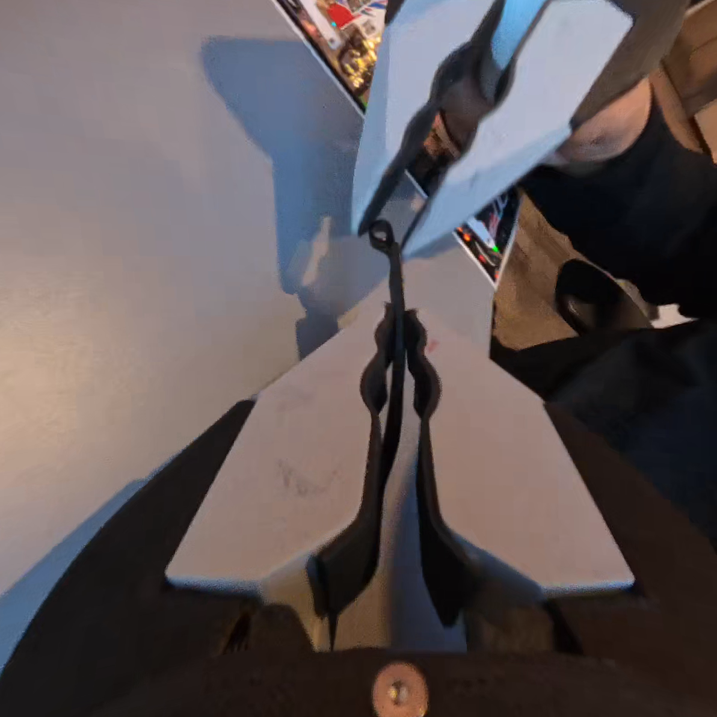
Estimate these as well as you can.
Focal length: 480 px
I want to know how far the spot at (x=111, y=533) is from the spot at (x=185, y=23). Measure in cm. Close to 17.8cm.
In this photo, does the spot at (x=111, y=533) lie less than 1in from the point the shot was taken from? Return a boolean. False
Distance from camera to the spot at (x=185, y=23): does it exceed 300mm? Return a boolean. False
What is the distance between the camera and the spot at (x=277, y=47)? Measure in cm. The spot at (x=277, y=47) sits about 20.4cm away.
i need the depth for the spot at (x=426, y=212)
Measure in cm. The spot at (x=426, y=212) sits about 14.4cm away.
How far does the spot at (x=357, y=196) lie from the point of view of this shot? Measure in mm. The depth is 151mm.
